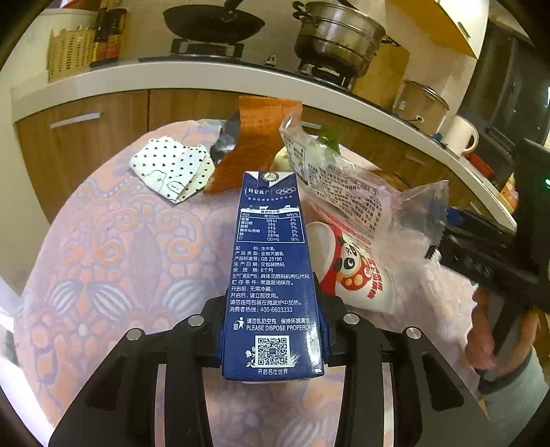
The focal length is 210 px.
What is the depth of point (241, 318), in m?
0.077
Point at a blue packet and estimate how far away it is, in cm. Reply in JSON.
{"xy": [272, 333], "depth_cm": 7.3}
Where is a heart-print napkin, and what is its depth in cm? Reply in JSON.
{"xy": [176, 171], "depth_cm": 19.1}
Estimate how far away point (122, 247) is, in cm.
13.3
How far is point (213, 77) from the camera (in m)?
0.300
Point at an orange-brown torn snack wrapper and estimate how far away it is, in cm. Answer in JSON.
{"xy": [262, 115], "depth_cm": 14.7}
